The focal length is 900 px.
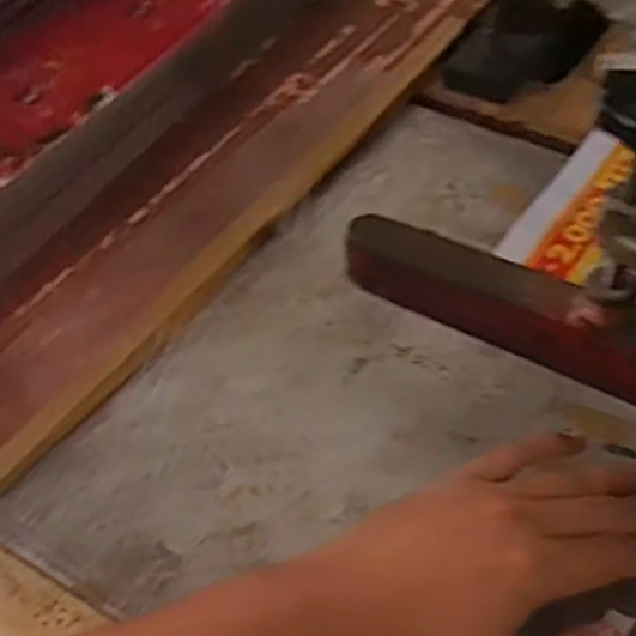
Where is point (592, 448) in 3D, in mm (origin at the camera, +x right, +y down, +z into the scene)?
(125, 60, 400)

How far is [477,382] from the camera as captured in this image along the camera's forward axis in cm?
47.5

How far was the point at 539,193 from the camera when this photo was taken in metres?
0.574

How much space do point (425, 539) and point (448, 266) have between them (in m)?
0.134

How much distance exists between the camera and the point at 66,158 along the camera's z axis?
0.561 metres

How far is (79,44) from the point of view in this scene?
2.116 feet

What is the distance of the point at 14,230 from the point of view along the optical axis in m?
0.532

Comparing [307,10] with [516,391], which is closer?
[516,391]

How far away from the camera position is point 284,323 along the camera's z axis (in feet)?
1.699

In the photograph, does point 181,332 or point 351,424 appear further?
point 181,332

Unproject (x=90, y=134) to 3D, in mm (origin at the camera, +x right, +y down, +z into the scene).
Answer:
(-137, -108, 574)

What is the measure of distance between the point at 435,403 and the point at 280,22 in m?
0.361

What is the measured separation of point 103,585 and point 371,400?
0.537ft

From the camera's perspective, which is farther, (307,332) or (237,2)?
(237,2)

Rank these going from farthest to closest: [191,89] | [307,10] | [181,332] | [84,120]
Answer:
[307,10]
[191,89]
[84,120]
[181,332]

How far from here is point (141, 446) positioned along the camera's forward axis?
46.0 centimetres

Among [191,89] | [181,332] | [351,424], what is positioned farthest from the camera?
[191,89]

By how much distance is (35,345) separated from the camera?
1.655ft

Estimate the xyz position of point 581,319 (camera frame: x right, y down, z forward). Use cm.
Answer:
(11.2, 0.1, 38.1)

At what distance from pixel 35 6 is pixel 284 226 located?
253mm

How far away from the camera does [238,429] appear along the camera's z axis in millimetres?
459

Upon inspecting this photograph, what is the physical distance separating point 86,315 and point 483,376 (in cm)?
22.2

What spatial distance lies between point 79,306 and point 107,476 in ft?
0.382
